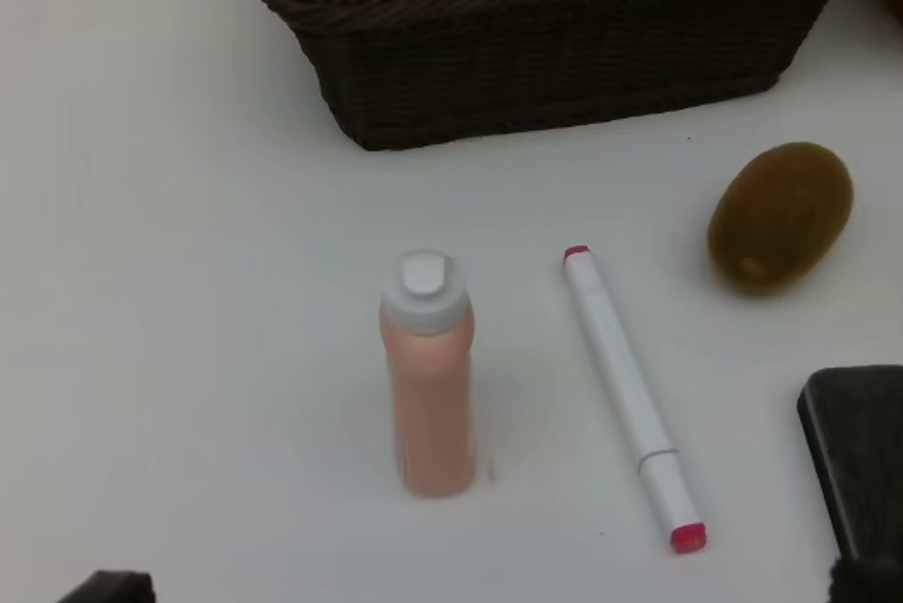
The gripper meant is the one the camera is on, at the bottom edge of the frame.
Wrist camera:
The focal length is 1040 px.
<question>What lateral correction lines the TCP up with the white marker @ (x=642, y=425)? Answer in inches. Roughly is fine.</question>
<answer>right by 3 inches</answer>
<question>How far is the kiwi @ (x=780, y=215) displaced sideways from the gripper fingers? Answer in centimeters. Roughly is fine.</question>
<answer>right by 14 centimeters</answer>
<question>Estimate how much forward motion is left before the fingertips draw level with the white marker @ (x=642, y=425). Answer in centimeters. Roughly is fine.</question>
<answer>around 28 centimeters</answer>
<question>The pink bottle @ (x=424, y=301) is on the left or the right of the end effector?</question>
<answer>left</answer>
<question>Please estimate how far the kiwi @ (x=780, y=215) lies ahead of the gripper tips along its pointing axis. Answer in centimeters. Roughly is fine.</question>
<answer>around 35 centimeters</answer>
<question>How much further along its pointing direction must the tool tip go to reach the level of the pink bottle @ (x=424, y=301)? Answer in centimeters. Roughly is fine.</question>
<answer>around 22 centimeters</answer>
